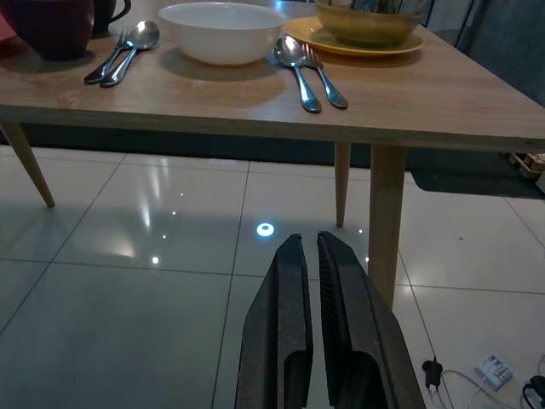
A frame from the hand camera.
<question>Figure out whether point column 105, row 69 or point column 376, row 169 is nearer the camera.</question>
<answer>Point column 105, row 69.</answer>
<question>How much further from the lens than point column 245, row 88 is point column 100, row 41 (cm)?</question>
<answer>11.0 cm.</answer>
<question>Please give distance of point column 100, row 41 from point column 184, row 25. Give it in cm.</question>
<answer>19.0 cm.</answer>
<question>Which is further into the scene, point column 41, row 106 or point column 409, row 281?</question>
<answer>Point column 409, row 281.</answer>
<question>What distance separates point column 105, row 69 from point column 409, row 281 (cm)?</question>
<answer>105.9 cm.</answer>
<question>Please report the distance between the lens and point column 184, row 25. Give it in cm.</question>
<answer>37.2 cm.</answer>
